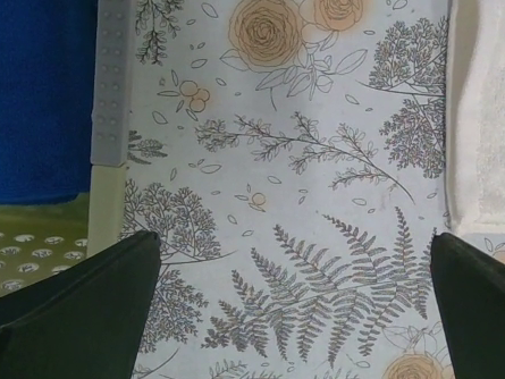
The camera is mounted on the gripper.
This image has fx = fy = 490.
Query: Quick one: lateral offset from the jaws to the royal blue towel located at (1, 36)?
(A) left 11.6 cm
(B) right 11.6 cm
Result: A
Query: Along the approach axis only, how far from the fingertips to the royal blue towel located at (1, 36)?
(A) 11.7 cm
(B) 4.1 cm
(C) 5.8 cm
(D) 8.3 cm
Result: D
